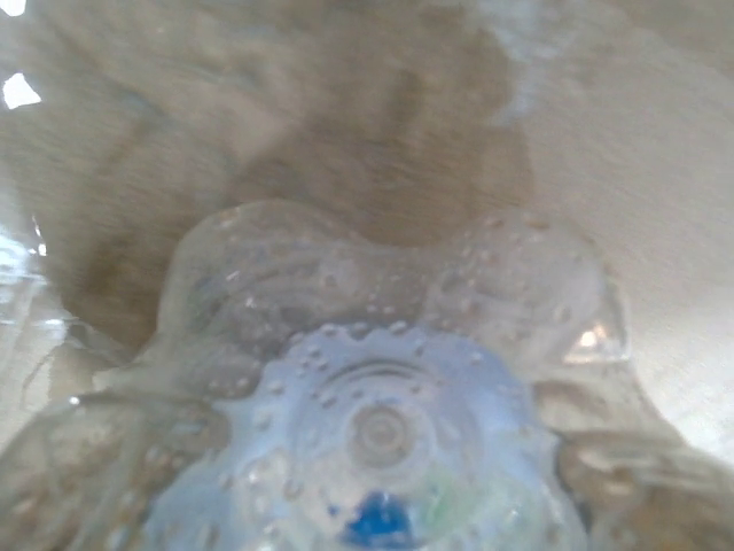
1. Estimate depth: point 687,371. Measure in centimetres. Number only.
13.0
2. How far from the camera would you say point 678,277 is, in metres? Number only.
0.097
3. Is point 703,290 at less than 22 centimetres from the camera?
yes
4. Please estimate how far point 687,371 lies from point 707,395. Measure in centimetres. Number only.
2.5
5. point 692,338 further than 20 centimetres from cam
no
